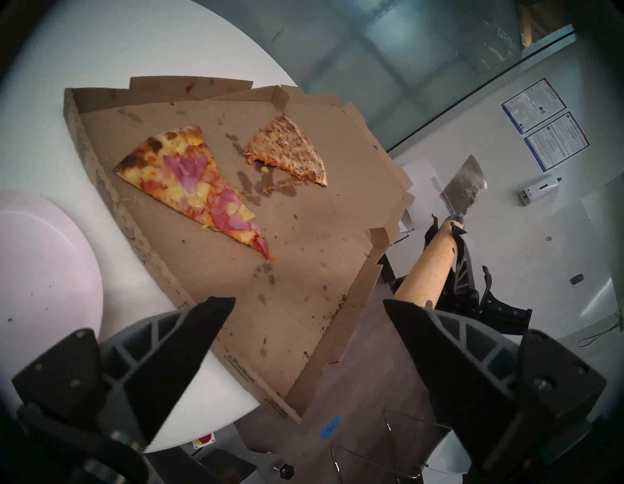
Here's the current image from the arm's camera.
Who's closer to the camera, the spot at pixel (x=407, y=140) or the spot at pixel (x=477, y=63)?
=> spot at pixel (x=477, y=63)
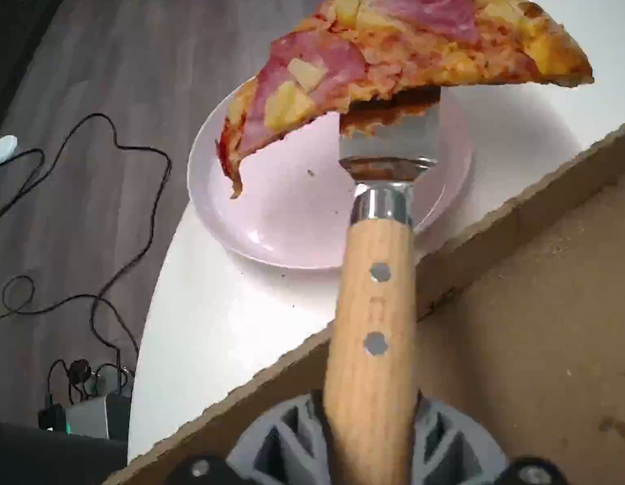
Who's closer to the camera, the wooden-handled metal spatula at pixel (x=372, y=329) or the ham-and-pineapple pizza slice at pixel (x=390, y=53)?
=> wooden-handled metal spatula
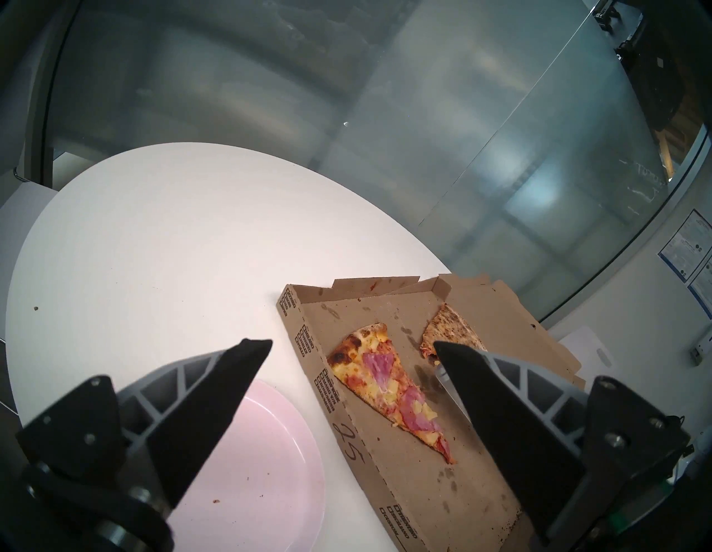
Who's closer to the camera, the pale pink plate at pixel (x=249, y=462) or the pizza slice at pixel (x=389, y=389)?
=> pale pink plate
